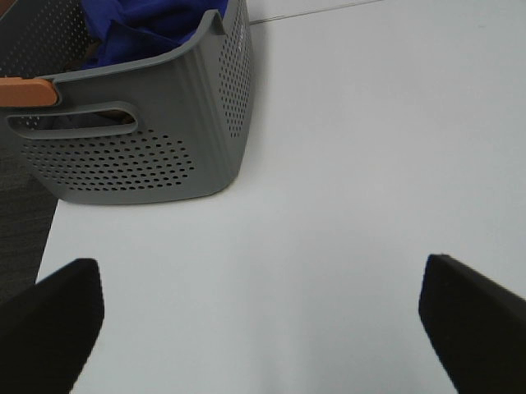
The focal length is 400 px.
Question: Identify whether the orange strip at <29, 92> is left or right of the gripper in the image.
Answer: Confirmed: left.

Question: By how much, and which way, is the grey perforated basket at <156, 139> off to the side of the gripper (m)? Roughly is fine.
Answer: It's 0.09 m to the left.

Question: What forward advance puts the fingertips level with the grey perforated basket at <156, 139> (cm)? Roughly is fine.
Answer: The grey perforated basket at <156, 139> is 27 cm ahead.

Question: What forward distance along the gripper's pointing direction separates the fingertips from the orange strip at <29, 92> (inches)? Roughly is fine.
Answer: 9 in along the approach axis.

